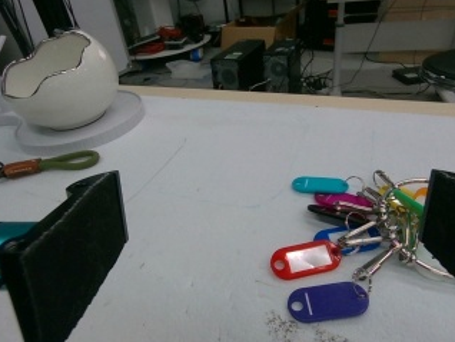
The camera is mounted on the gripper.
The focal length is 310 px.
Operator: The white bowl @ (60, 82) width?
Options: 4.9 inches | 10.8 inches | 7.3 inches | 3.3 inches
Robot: 4.9 inches
